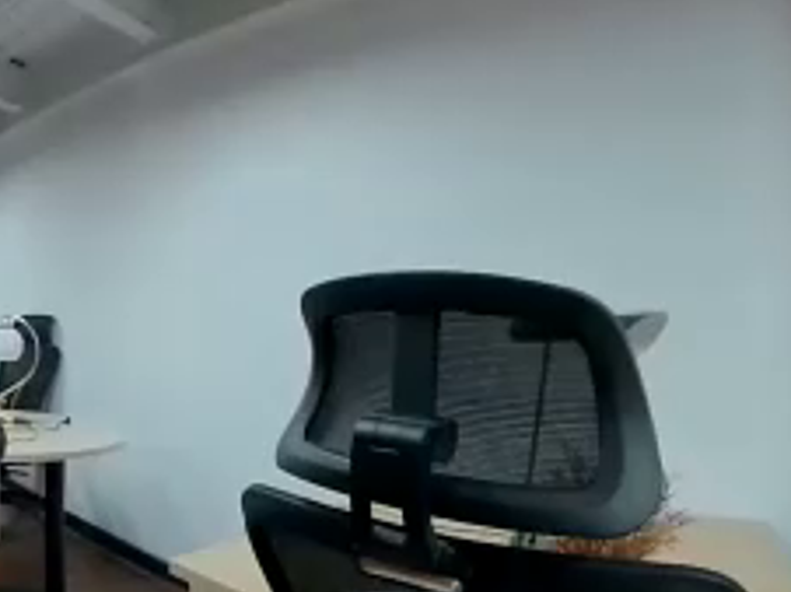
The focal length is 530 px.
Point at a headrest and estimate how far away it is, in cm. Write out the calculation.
Position in the image: (530, 380)
Endpoints: (462, 521), (501, 279)
Size in pixels = sqrt((501 - 462)^2 + (521 - 279)^2) = 245 px
Physical size: about 16.9 cm
Distance = focal length * physical size / size in pixels = 530 * 16.9 / 245 = 36.6 cm
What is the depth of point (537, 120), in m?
1.539
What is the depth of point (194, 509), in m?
2.047
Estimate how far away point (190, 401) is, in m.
2.082
